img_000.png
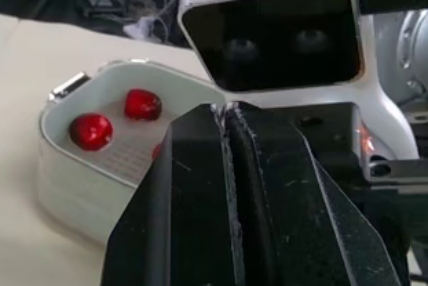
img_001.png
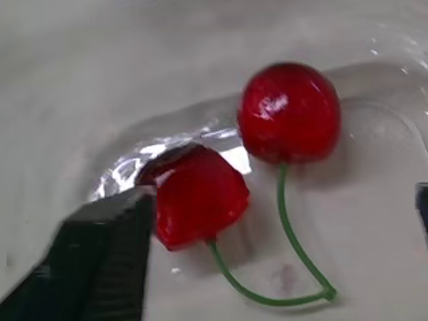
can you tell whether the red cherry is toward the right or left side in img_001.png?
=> right
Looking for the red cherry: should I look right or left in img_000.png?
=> left
